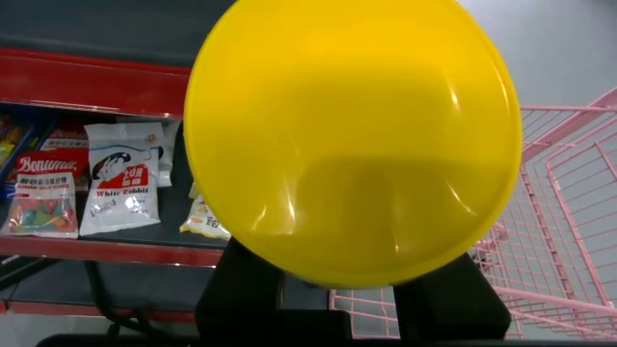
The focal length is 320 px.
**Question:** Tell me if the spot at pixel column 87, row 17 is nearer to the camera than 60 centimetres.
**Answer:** yep

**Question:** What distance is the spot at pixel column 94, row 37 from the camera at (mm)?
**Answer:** about 231 millimetres

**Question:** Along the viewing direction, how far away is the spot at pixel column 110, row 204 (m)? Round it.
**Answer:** about 0.58 metres

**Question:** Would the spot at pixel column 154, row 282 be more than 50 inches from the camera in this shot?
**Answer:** nope

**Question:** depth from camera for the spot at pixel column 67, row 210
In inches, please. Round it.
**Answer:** about 23 inches

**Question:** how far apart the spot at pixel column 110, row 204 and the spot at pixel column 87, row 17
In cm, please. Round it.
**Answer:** about 43 centimetres

